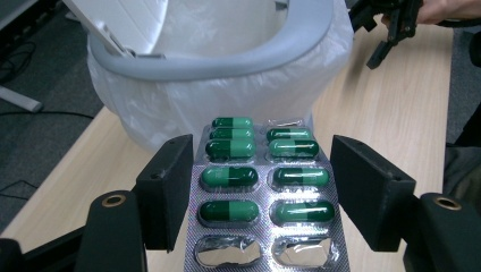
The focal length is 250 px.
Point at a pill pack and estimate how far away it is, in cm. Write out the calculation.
Location: (264, 227)
Opposite edges: (190, 194), (335, 193)
Size in the image = sqrt((335 - 190)^2 + (194 - 193)^2) = 145 px
Real size ≈ 5.0 cm
Distance = focal length * real size / size in the image = 250 * 5.0 / 145 = 8.6 cm
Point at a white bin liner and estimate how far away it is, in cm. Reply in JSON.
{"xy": [165, 109], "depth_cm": 20.2}
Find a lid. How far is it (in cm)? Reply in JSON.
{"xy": [124, 22], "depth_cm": 19.7}
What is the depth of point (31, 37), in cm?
181.5
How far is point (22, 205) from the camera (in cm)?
115.6
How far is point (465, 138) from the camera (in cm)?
58.1
